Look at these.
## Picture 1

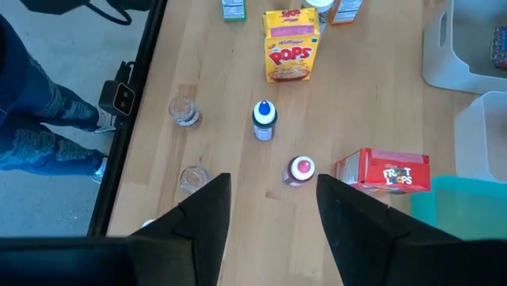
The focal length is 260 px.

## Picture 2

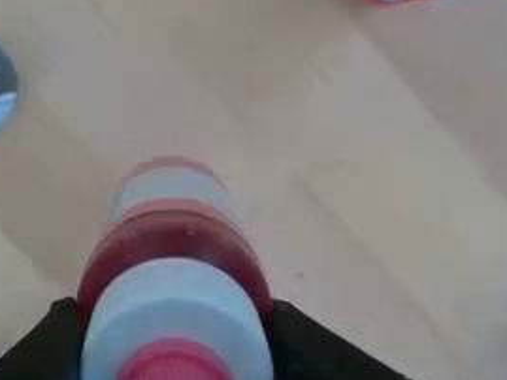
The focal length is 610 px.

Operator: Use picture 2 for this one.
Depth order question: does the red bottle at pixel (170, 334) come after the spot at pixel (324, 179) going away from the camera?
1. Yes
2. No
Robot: 2
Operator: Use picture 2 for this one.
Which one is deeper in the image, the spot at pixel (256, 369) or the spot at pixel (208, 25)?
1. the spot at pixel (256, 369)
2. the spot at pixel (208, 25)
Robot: 2
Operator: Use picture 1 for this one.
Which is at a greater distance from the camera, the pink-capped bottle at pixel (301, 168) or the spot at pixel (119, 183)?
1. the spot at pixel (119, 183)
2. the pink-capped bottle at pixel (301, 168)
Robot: 1
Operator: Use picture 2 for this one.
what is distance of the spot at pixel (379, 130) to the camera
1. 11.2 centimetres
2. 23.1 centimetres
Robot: 2
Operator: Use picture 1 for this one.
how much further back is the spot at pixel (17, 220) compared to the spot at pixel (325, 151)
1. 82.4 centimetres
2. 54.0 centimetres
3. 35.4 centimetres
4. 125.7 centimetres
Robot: 1
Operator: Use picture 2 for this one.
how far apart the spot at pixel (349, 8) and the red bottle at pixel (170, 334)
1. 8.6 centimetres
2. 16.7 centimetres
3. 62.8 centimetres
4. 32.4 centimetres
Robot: 2
